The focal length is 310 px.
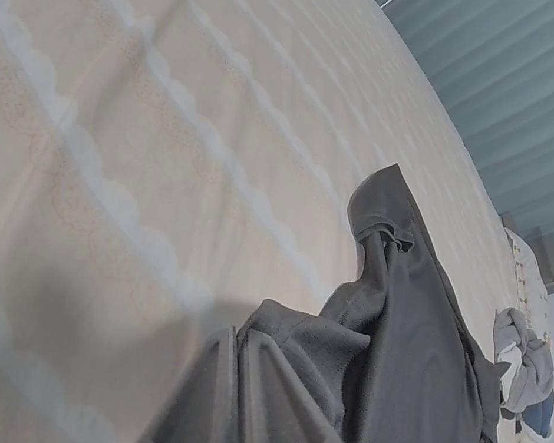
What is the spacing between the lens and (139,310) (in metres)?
0.12

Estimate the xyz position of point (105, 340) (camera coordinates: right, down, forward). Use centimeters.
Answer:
(-6.8, 5.0, 11.0)

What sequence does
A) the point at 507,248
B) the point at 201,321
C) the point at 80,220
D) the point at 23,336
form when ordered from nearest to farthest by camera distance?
the point at 23,336 < the point at 80,220 < the point at 201,321 < the point at 507,248

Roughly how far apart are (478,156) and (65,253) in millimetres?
1792

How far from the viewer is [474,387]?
14.46 inches

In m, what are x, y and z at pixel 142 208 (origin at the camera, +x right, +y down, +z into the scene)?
(-0.064, -0.005, 0.138)

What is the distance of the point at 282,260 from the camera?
0.639 feet

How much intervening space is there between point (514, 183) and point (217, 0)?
71.32 inches

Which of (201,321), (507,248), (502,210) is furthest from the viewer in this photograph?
(502,210)

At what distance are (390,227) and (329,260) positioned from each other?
0.08 m

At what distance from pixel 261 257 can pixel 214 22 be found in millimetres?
192

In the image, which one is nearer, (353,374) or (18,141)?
(18,141)

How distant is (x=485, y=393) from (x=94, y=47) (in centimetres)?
59.2

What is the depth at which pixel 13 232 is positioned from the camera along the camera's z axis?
0.303 feet

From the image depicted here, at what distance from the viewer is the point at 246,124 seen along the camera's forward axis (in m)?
0.21

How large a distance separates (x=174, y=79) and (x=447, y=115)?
1.15 metres

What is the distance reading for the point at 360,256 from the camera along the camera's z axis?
0.855 ft

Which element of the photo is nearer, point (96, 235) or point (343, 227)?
point (96, 235)

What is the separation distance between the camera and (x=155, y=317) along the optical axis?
129 mm

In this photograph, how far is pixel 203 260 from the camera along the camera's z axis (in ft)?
0.51

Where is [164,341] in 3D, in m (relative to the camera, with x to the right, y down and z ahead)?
(-0.049, 0.055, 0.128)

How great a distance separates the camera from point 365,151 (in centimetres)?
33.5
